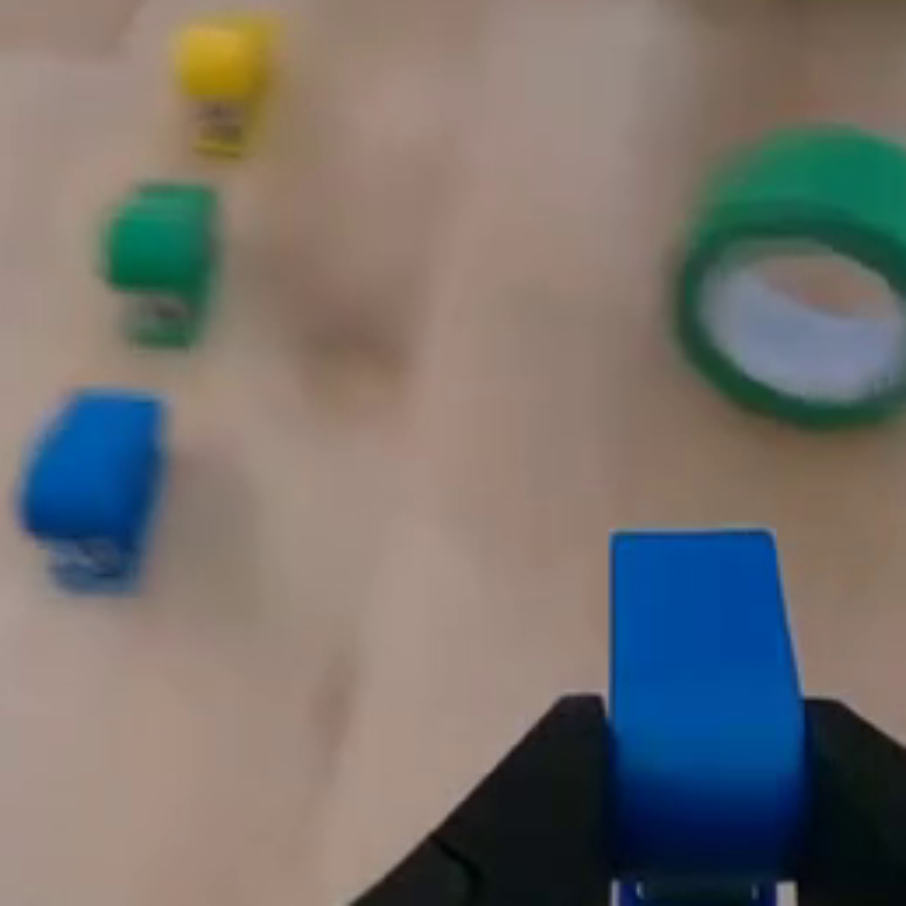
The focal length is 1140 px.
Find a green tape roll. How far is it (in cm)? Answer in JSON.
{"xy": [830, 246], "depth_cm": 21.5}
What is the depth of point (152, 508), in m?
0.231
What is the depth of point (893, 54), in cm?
32.8
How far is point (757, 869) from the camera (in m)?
0.098
